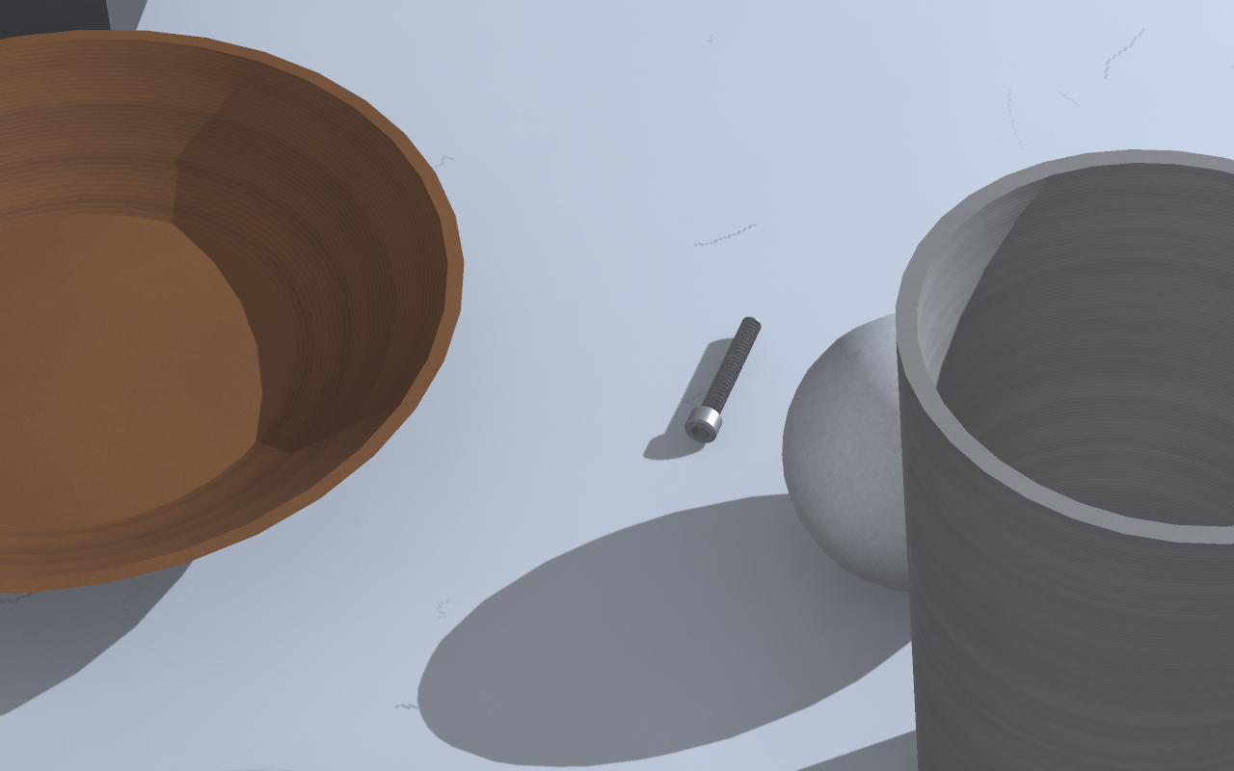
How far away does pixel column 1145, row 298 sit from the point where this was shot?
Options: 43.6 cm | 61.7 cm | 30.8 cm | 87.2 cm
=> 43.6 cm
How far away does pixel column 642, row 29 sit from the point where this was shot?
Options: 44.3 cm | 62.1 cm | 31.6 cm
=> 62.1 cm
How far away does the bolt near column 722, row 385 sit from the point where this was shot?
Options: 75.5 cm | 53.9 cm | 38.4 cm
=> 53.9 cm
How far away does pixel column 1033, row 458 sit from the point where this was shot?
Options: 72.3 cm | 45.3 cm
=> 45.3 cm
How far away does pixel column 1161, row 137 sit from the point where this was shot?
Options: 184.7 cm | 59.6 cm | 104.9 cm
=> 59.6 cm
